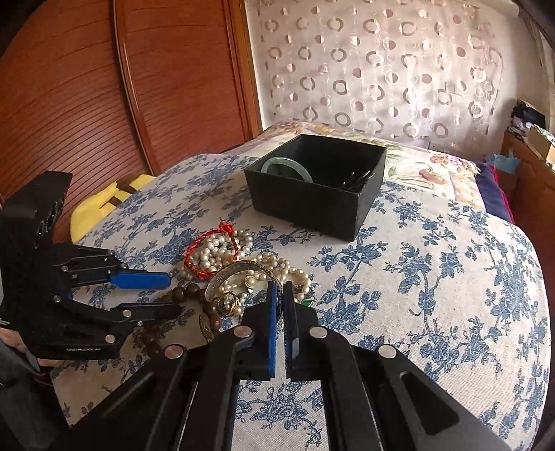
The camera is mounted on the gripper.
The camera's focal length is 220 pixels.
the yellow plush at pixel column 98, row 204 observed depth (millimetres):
513
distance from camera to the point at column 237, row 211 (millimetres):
275
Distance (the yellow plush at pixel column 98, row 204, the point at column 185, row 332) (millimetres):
615
